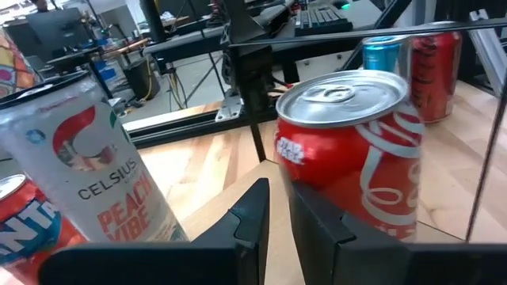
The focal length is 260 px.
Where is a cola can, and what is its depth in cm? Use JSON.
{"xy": [351, 127], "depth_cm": 9.4}
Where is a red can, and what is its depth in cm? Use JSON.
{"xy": [37, 232], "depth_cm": 23.9}
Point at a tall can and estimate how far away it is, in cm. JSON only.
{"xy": [66, 138], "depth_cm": 13.2}
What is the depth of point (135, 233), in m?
0.168
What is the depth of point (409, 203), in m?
0.107
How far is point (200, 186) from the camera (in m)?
0.373
